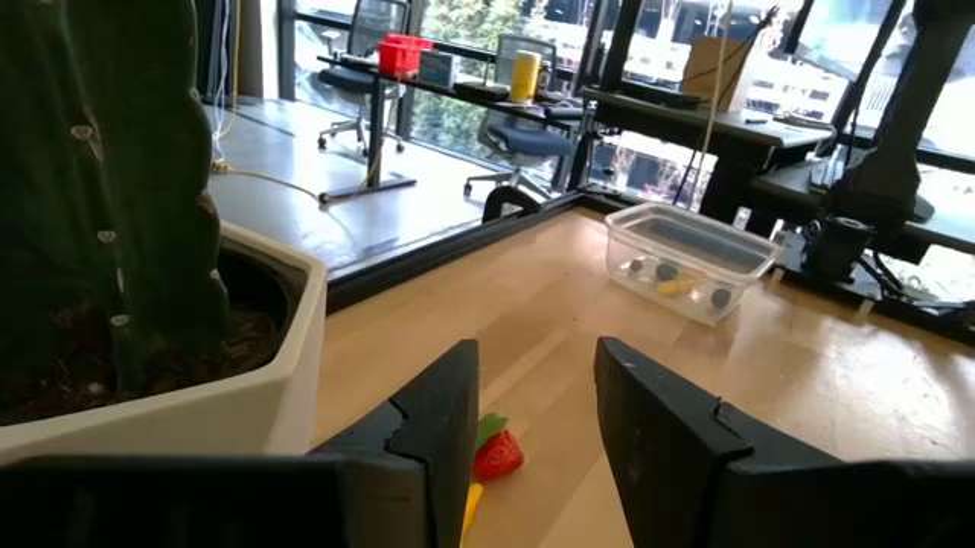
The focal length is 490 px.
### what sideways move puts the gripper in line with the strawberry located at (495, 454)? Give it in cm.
0.8 left

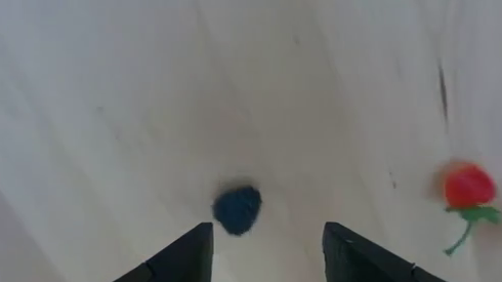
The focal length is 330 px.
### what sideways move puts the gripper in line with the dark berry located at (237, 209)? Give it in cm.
1.2 left

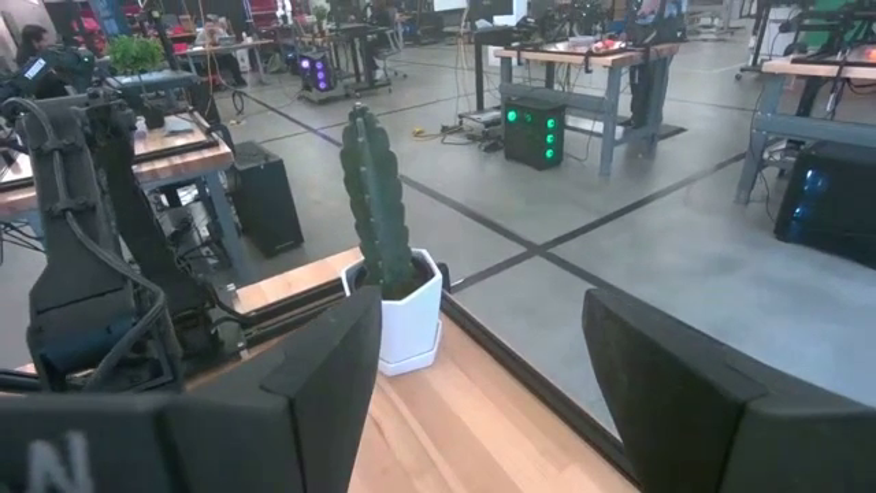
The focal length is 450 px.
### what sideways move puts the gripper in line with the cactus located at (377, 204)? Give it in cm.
8.3 left

